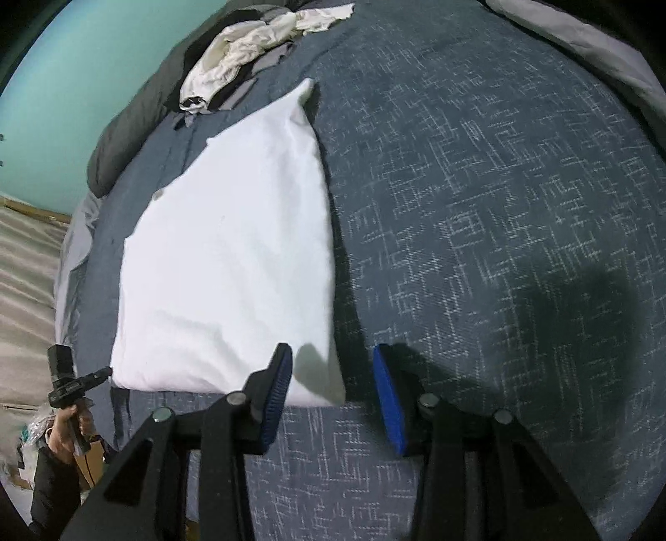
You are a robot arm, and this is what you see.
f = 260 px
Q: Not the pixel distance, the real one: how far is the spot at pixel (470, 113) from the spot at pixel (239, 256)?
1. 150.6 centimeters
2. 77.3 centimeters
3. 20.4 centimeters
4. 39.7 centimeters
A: 3. 20.4 centimeters
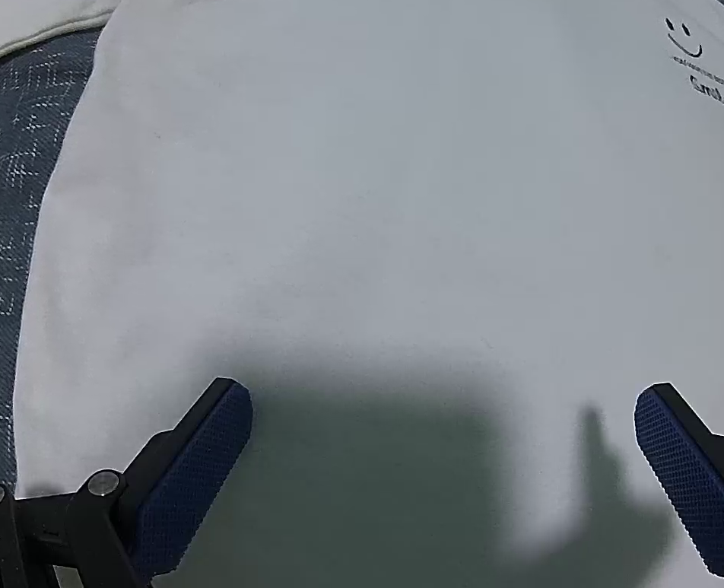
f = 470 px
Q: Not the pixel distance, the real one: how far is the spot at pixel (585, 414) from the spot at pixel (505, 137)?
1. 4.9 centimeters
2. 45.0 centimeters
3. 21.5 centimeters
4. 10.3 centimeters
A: 4. 10.3 centimeters
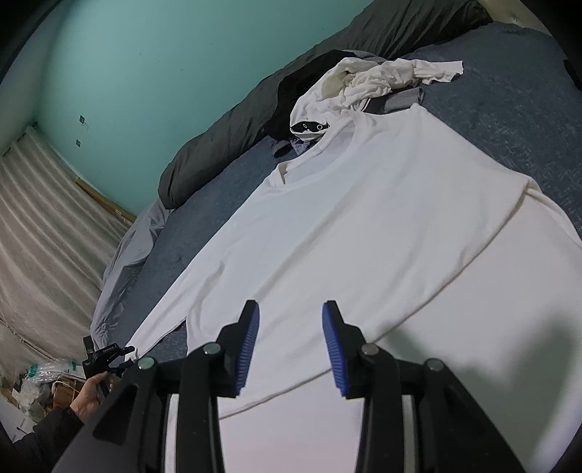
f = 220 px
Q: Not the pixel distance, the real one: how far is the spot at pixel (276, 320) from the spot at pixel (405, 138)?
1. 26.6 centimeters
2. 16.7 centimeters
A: 1. 26.6 centimeters
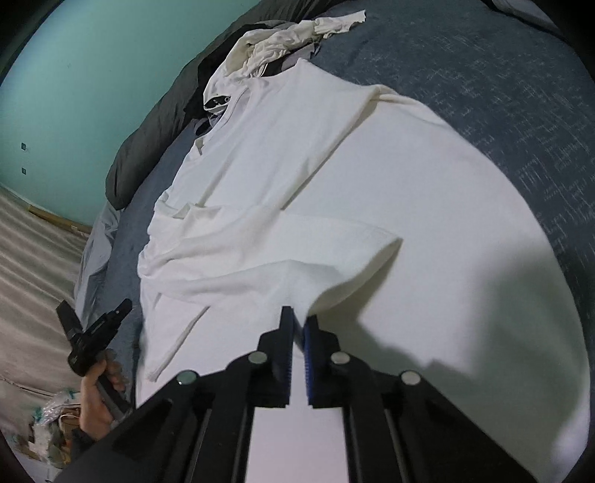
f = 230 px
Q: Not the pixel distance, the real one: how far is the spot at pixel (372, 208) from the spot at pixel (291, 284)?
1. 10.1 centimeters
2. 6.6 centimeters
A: 2. 6.6 centimeters
